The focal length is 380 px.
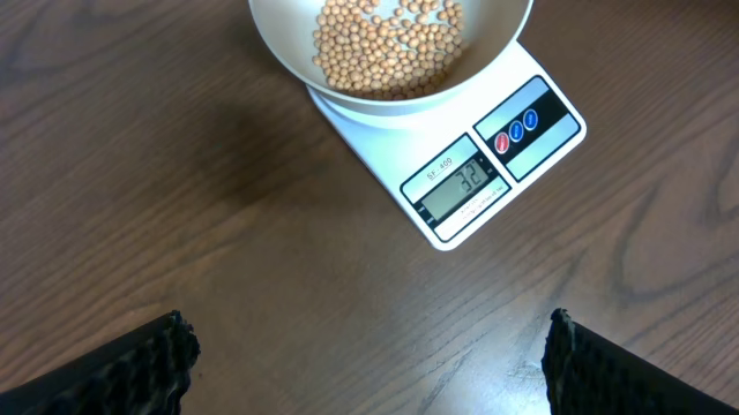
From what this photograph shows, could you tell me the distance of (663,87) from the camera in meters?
0.304

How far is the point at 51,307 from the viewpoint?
0.304m

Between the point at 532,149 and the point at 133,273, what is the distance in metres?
0.335

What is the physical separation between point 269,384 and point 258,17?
0.845 feet

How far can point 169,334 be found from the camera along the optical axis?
0.089 meters

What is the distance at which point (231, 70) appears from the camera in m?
0.323

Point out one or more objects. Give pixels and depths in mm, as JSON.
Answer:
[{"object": "scale", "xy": [462, 173], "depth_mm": 286}]

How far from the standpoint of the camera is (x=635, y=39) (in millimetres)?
311

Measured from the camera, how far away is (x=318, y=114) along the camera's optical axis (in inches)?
12.39

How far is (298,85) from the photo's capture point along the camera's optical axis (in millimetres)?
319

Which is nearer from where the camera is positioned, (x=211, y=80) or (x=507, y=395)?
(x=507, y=395)

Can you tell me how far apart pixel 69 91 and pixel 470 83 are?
345 mm

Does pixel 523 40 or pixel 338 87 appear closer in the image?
pixel 338 87

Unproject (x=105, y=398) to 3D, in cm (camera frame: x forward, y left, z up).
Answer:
(6.8, 4.9, -3.5)

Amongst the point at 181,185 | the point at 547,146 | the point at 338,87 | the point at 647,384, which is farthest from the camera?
the point at 181,185

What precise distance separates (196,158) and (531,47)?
29.7 centimetres

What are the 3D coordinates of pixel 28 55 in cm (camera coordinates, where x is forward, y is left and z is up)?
(33.4, 31.0, 13.6)

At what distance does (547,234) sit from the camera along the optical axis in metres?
0.293
